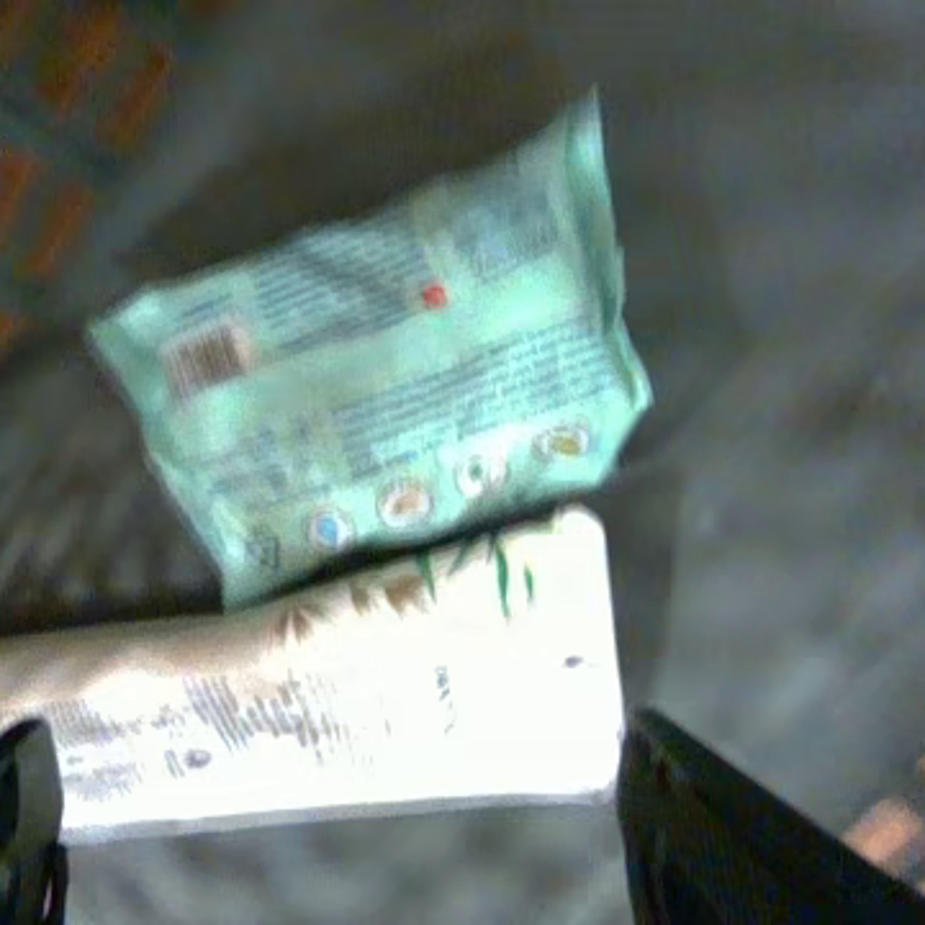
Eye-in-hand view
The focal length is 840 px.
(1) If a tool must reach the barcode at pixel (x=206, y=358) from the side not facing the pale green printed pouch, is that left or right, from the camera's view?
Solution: Left.
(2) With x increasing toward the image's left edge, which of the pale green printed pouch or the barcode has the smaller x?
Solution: The pale green printed pouch.
